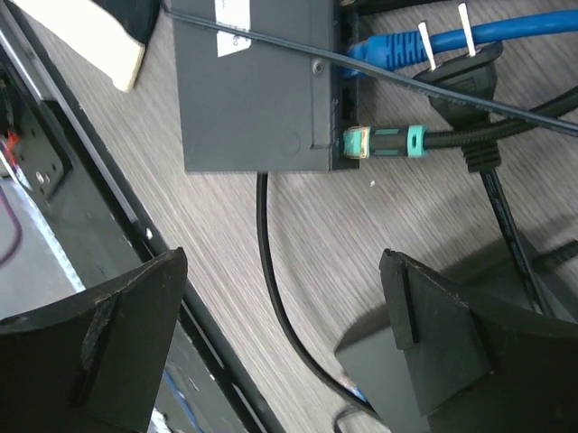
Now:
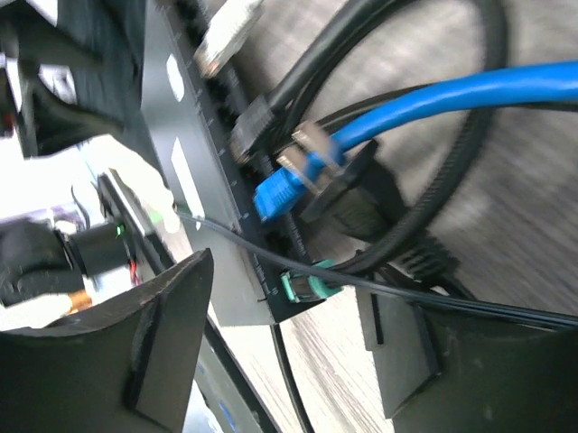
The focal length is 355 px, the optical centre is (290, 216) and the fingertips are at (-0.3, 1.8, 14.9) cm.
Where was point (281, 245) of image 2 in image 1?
[348, 104]
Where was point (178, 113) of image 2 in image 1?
out of view
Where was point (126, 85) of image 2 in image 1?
out of view
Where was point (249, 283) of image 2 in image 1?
[309, 125]
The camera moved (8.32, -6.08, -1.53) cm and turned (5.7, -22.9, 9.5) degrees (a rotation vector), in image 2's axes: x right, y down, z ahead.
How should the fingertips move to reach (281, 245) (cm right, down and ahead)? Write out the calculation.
Match in image 1: (348, 104)
Lens distortion: small
Without the rotation = (348, 104) rotated by (-5.7, 22.9, -9.5) degrees = (488, 107)
Shift in x = 488 − 281 = 207 px
Pixels from centre = 488 − 290 = 198 px
Depth = (focal length × move right − pixels from centre × move ahead) ÷ shift = (355 × 8.32 − 198 × (-1.53)) ÷ 207 = (2953.6 − (-302.94)) ÷ 207 = 3256.54 ÷ 207 = 15.7 cm
Right of the camera = (x − centre x) × depth ÷ focal length = (281 − 290) × 15.7 ÷ 355 = -0.4 cm
Down from the camera = (y − centre y) × depth ÷ focal length = (245 − 216) × 15.7 ÷ 355 = 1.3 cm
Offset = (right, down, depth) − fingertips = (-0.4, 1.3, 15.7) − (-0.3, 1.8, 14.9) = (-0.1, -0.5, 0.8) cm
Between the fingers? maybe
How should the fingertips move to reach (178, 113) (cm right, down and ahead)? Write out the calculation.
Match in image 1: out of view, so can't triangulate
Depth ≈ 17.0 cm
Right of the camera = (x − centre x) × depth ÷ focal length = (178 − 290) × 17.0 ÷ 355 = -5.4 cm
Down from the camera = (y − centre y) × depth ÷ focal length = (113 − 216) × 17.0 ÷ 355 = -4.9 cm
Offset = (right, down, depth) − fingertips = (-5.4, -4.9, 17.0) − (-0.3, 1.8, 14.9) = (-5.1, -6.7, 2.1) cm
Between the fingers? no
